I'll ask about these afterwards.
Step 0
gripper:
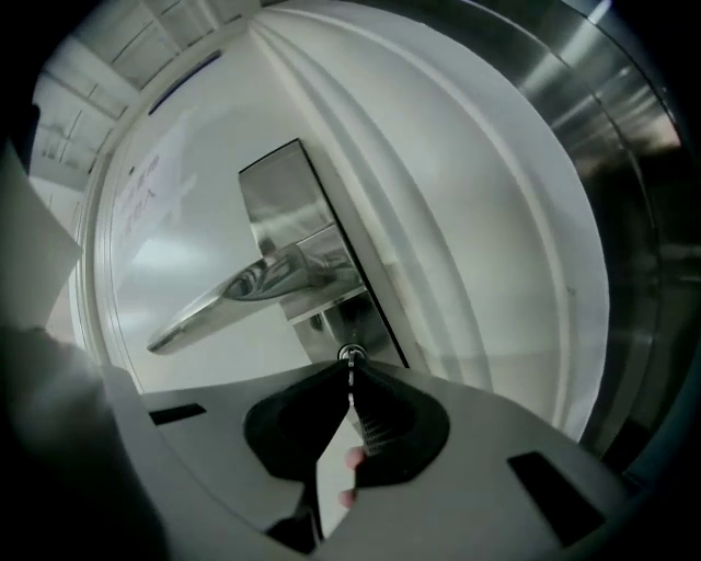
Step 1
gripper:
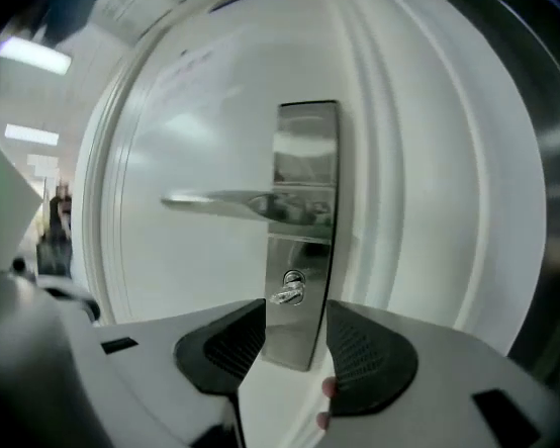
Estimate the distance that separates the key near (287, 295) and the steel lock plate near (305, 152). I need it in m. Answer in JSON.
{"estimate_m": 0.15}
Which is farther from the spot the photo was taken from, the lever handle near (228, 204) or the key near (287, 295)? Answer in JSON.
{"estimate": "key"}
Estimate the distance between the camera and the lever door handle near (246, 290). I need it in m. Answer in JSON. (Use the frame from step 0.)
{"estimate_m": 0.07}
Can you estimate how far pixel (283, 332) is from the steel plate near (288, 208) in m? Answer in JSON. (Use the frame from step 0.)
{"estimate_m": 0.10}
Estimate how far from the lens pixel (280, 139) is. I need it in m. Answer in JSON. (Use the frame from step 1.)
{"estimate_m": 0.16}
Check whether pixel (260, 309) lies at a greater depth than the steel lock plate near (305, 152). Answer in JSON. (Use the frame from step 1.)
{"estimate": false}
